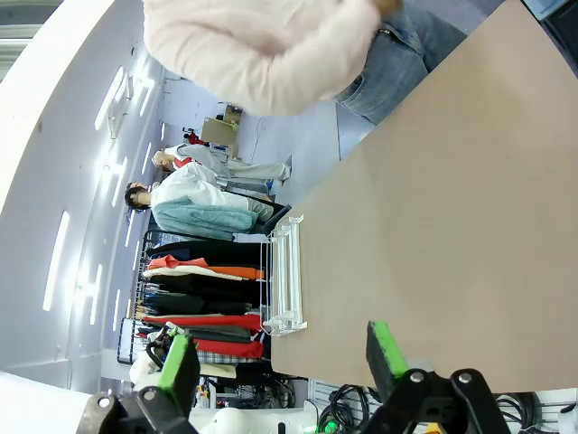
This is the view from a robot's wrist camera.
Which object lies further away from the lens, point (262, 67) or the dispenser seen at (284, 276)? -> the dispenser seen at (284, 276)
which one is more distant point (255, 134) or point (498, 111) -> point (255, 134)
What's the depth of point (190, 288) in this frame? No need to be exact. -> 1.7 m
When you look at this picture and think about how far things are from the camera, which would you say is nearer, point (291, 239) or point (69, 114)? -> point (291, 239)
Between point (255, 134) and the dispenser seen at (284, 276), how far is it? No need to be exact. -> 3.8 m
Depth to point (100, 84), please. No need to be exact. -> 3.0 m
